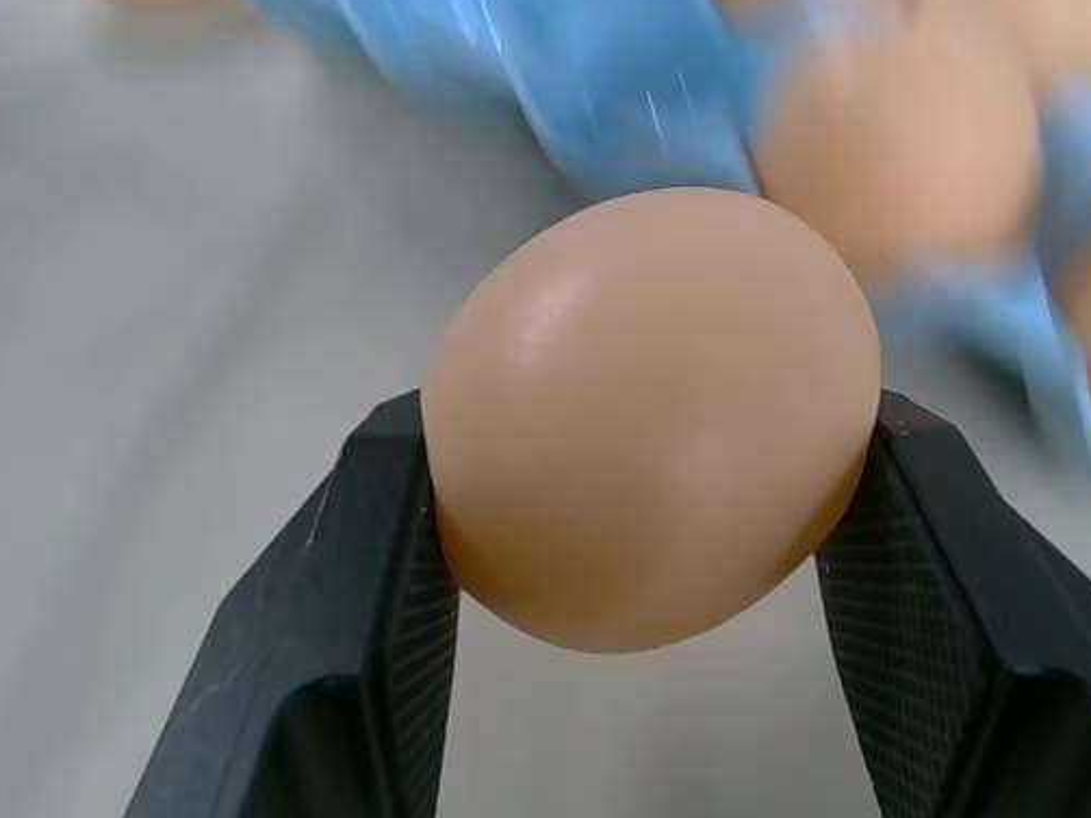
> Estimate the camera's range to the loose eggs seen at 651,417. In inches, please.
Looks like 2.7 in.
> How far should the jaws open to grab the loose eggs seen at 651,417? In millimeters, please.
It's about 40 mm across.
